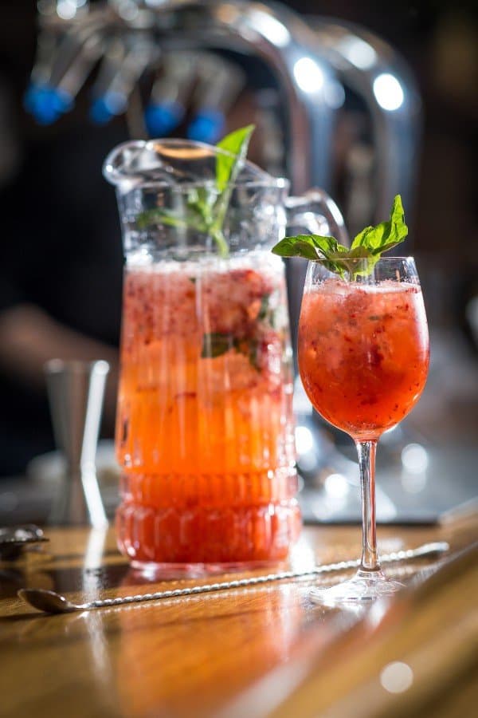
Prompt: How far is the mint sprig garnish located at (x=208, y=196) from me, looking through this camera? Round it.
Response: 100 cm

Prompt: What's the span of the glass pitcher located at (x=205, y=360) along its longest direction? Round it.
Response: 26 cm

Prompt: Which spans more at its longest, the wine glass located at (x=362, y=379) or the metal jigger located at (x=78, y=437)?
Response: the wine glass

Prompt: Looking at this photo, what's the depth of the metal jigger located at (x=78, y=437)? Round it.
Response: 122 cm

